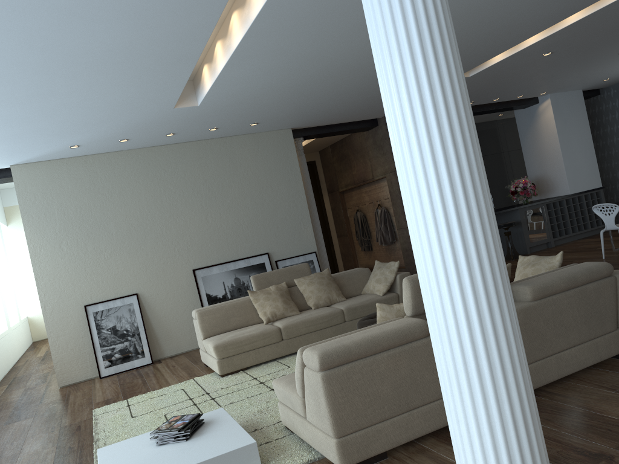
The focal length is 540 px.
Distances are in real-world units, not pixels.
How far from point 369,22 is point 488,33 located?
5.23m

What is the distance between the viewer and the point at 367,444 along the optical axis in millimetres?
2990

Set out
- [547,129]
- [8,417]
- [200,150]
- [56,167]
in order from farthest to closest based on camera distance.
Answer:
[547,129] > [200,150] > [56,167] > [8,417]

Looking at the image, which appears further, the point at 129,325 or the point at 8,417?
the point at 129,325

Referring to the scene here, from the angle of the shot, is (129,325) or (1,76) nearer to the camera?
(1,76)

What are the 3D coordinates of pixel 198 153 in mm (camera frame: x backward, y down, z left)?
(-7967, -1163, 1649)

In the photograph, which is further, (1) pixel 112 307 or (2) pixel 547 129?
(2) pixel 547 129

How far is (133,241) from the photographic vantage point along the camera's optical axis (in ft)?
24.7

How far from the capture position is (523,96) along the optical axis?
10349mm

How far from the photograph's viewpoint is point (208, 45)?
5.16m

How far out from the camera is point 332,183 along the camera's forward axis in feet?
38.2

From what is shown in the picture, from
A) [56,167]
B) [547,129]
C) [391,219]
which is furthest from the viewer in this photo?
[547,129]

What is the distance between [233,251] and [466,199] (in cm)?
721

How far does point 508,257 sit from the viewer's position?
33.0 ft

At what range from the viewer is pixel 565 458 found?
2644 millimetres

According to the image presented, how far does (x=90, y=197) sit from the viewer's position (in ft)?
24.1

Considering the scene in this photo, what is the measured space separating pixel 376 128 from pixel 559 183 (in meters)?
4.22

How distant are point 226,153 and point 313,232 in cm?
184

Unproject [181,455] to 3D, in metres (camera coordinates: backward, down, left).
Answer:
(-3.27, 1.36, 0.78)

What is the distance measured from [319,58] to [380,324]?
3006mm

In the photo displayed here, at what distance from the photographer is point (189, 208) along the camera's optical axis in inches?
309

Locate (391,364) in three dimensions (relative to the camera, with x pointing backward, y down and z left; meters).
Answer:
(-3.09, 0.76, -0.47)

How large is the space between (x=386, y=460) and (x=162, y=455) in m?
1.38
